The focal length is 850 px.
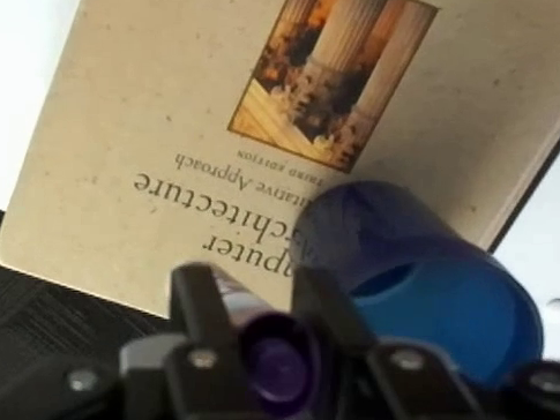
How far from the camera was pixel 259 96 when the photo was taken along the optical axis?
0.324 m

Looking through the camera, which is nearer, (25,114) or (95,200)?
(95,200)

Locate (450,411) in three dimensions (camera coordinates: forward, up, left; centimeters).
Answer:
(12.0, -2.7, -2.2)

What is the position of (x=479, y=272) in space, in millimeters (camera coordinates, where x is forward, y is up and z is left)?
(297, -21, -64)

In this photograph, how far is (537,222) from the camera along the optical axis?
1.581 feet

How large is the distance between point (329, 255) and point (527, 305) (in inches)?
2.47

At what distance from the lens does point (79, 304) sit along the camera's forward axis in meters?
1.153

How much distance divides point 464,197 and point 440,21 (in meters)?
0.072

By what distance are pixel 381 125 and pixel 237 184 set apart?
0.058 metres

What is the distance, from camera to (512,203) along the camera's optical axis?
1.187 feet

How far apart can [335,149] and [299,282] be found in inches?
6.84

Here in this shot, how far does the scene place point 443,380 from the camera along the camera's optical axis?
129 millimetres

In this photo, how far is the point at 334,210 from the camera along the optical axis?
327 mm

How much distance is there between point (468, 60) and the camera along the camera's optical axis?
33.3 cm

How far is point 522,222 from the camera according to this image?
480 mm

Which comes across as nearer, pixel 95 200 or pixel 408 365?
pixel 408 365

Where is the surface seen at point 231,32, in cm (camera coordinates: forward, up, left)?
(31.2, 6.4, 1.8)

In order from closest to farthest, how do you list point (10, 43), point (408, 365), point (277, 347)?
point (408, 365), point (277, 347), point (10, 43)

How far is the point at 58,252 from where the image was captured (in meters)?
0.336

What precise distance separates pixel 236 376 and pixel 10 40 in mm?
310

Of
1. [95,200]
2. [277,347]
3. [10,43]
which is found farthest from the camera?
[10,43]

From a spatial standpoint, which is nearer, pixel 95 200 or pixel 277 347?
pixel 277 347

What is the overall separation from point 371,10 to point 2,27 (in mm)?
175
